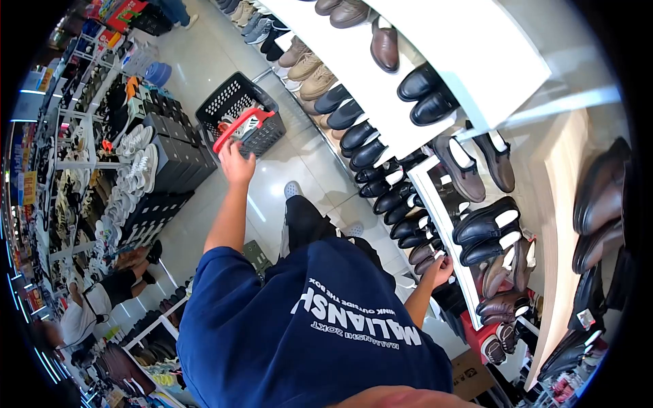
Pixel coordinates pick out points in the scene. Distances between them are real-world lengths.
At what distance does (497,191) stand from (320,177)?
1104 mm

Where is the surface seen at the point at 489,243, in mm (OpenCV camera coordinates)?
(582, 118, 527)

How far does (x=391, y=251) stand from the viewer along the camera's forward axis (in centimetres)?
143.9

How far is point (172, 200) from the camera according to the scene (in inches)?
51.30

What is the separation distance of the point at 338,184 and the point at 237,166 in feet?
3.277

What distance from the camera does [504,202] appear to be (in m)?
0.490

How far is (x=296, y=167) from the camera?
1455mm

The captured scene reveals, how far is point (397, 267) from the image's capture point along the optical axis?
145.4cm

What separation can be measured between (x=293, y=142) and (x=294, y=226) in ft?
2.919

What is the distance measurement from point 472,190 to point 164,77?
7.864ft

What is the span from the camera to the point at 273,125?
1074 mm

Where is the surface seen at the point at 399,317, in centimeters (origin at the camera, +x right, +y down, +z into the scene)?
(14.0, 19.1, 31.1)

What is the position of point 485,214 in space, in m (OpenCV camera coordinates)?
(0.543, 0.018, 0.521)

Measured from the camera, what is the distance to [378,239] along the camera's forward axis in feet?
4.780

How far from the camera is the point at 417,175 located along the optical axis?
0.610 meters

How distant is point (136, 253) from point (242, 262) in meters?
1.803

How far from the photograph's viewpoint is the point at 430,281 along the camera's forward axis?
21.71 inches

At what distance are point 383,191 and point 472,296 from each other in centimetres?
70.6
